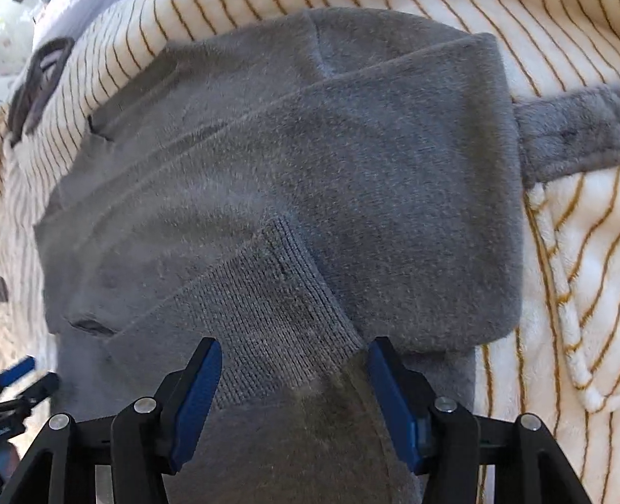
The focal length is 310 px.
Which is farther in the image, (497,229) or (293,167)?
(293,167)

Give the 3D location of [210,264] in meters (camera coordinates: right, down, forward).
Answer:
(-0.055, 0.007, 0.167)

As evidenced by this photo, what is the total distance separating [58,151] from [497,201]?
419 millimetres

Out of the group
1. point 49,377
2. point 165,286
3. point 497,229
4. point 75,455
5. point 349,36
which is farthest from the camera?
point 49,377

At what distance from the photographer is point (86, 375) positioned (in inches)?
8.77

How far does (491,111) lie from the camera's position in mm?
118

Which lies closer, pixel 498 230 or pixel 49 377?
pixel 498 230

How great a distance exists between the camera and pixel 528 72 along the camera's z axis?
118mm

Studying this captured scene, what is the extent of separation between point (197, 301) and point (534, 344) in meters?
0.169

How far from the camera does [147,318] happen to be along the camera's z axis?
0.556 feet

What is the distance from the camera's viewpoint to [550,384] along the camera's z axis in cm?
10.1

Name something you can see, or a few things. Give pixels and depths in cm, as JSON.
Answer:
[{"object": "ribbed cuff", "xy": [271, 310], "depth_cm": 14.1}]

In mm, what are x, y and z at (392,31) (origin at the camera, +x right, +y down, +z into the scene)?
(47, -123, 138)

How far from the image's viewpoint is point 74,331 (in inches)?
9.41

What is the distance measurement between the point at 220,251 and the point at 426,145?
0.118 metres

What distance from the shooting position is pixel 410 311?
0.126 meters

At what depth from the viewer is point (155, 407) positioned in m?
0.070

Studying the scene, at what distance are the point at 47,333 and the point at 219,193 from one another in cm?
32.4
